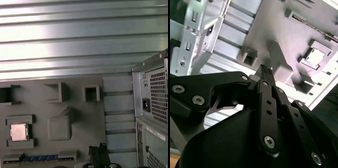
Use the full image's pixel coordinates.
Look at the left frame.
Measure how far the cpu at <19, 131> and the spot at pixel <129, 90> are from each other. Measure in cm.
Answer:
I'd say 24.0 cm.
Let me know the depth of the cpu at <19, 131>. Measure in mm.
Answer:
Around 346 mm.
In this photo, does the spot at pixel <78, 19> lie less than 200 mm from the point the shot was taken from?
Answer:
no
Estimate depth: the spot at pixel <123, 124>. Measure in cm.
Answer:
Its depth is about 36.0 cm.
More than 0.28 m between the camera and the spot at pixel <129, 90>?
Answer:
yes
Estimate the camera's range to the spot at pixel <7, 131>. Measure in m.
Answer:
Depth: 0.358 m.
